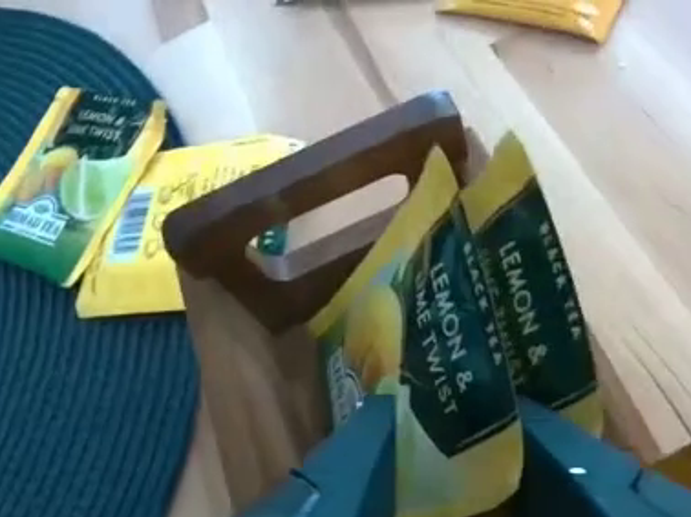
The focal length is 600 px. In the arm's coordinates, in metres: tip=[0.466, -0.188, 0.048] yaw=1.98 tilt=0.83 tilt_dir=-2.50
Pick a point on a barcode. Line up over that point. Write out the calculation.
Barcode: at (132, 221)
Where the gripper would land: (458, 425)
Error right in the picture ≈ -0.115 m
Error up in the picture ≈ 0.089 m
Picture right, in the arm's axes = (cos(yaw), sin(yaw)) = (cos(1.98), sin(1.98)) = (-0.398, 0.917)
Picture up, in the arm's axes = (-sin(yaw), cos(yaw)) = (-0.917, -0.398)
Move = error right * picture right + error up * picture up = -0.115 * (-0.398, 0.917) + 0.089 * (-0.917, -0.398) = (-0.036, -0.141) m
Target = tip + move = (0.466, -0.188) + (-0.036, -0.141) = (0.430, -0.329) m
Length of the move = sqrt((-0.036)^2 + (-0.141)^2) = 0.146 m
Lined up to begin with (within 0.02 m)? 0.146 >= 0.02, so no
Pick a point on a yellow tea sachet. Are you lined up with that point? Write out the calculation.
Yellow tea sachet: at (37, 227)
Where the gripper would land: (458, 425)
Error right in the picture ≈ -0.153 m
Error up in the picture ≈ 0.092 m
Picture right, in the arm's axes = (cos(yaw), sin(yaw)) = (cos(1.98), sin(1.98)) = (-0.398, 0.917)
Picture up, in the arm's axes = (-sin(yaw), cos(yaw)) = (-0.917, -0.398)
Move = error right * picture right + error up * picture up = -0.153 * (-0.398, 0.917) + 0.092 * (-0.917, -0.398) = (-0.023, -0.177) m
Target = tip + move = (0.466, -0.188) + (-0.023, -0.177) = (0.443, -0.365) m
Length of the move = sqrt((-0.023)^2 + (-0.177)^2) = 0.178 m
Lined up (within 0.02 m)? 0.178 >= 0.02, so no
